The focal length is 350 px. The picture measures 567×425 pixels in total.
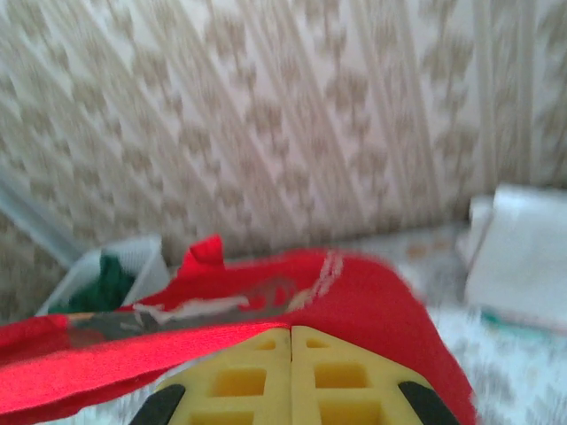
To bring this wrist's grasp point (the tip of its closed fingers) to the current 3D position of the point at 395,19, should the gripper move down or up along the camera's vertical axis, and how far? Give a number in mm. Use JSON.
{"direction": "up", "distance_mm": 288}

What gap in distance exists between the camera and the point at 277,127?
582 mm

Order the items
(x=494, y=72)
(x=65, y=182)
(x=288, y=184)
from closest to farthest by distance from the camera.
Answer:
(x=494, y=72) < (x=288, y=184) < (x=65, y=182)

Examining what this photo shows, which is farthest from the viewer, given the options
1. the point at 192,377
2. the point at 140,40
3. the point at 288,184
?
the point at 288,184

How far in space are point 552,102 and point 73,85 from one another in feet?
2.48

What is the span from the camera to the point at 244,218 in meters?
0.73

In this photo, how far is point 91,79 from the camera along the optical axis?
0.58m

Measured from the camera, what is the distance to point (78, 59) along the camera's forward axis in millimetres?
558

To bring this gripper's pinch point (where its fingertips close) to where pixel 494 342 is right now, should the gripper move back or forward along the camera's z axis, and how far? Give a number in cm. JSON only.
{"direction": "forward", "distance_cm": 36.4}

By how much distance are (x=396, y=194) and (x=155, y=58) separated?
0.46 meters

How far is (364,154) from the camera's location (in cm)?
58.8

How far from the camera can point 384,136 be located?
56.0cm

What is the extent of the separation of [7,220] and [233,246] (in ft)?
1.71

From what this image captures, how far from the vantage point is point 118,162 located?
2.263 feet

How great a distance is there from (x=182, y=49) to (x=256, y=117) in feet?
0.49

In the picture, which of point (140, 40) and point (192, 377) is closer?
point (192, 377)

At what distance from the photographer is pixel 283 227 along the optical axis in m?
0.73

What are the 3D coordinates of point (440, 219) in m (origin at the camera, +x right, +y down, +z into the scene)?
(0.291, 0.013, 0.647)

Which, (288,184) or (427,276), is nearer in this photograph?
(427,276)

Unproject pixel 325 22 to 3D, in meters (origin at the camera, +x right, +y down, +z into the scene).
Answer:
(0.053, -0.257, 0.465)

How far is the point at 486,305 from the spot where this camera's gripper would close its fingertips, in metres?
0.44

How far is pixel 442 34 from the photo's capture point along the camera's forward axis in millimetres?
452

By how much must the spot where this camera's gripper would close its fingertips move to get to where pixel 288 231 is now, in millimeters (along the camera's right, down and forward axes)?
(4, 5, 642)

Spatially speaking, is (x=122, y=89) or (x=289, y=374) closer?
(x=289, y=374)

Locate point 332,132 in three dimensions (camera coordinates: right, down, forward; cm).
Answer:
(7.7, -13.2, 57.0)

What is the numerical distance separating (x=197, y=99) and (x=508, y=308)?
1.785 ft

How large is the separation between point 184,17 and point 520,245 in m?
0.56
